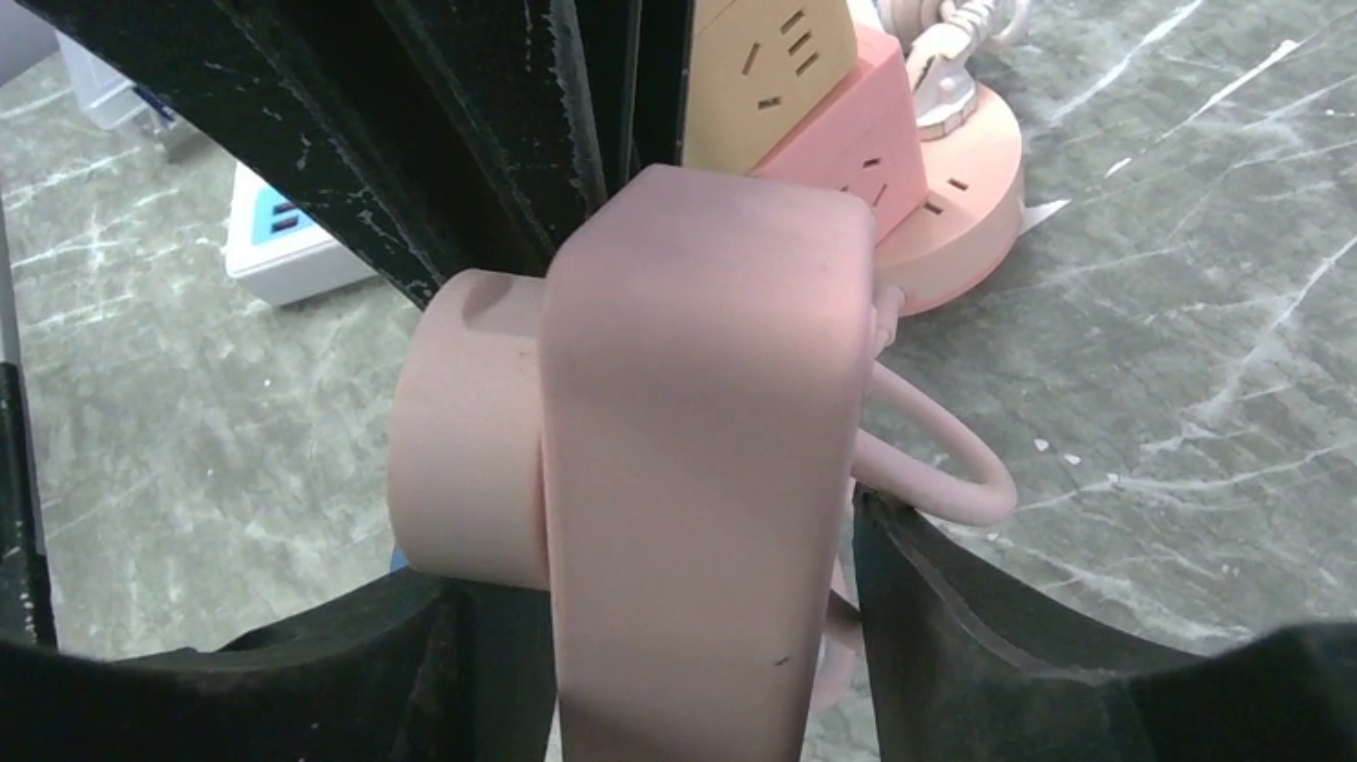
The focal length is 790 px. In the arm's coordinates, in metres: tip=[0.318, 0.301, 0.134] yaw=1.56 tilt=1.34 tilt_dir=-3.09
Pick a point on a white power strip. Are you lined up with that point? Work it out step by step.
White power strip: at (289, 263)
Going straight down, the gripper lands at: (715, 496)
Gap right in the picture ≈ -0.224 m
Gap up in the picture ≈ 0.156 m
Picture right, in the arm's axes = (cos(yaw), sin(yaw)) = (cos(1.56), sin(1.56)) = (0.011, 1.000)
Picture up, in the arm's axes = (-sin(yaw), cos(yaw)) = (-1.000, 0.011)
Move = gap right · picture right + gap up · picture up = -0.224 · (0.011, 1.000) + 0.156 · (-1.000, 0.011) = (-0.158, -0.222) m
New position = tip + move = (0.318, 0.301) + (-0.158, -0.222) = (0.160, 0.079) m
Length of the move = √((-0.158)² + (-0.222)²) = 0.272 m
Lined up (within 0.02 m)? 0.272 ≥ 0.02, so no
